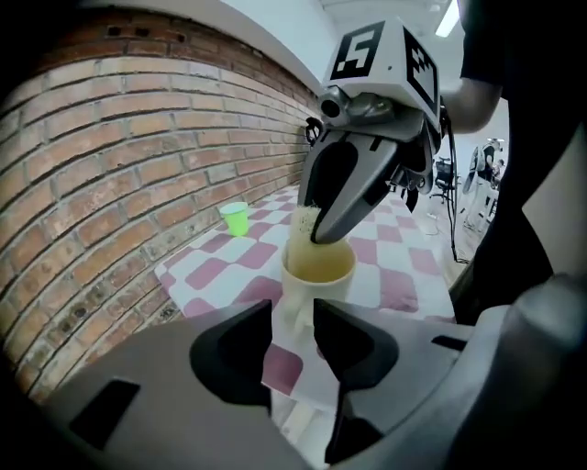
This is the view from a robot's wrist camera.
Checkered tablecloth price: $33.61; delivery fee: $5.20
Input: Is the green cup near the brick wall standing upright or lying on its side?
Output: The green cup is standing upright.
Input: Say the depth of the spot at 372,127. No need to be exact.
Output: about 3 inches
Input: Work out how far the spot at 370,142 is from the camera's viewpoint. No need to be exact.
Output: about 3 inches
Input: Can you estimate how far the spot at 370,142 is from the sponge seen at 304,221? No need to be exact.
Output: about 3 inches
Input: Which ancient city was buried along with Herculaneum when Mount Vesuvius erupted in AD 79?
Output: Pompeii was buried along with Herculaneum.
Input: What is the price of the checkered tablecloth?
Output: The checkered tablecloth costs $33.61.
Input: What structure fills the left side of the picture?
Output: It is a brick wall.
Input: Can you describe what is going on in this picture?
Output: A gripper with black-and-white markers on it holds a pale yellow, sponge-like item at a cream cup on a checkered table beside a brick wall, with a green cup further back.
Input: please estimate depth for the sponge seen at 304,221
No need to be exact.
Output: about 5 inches
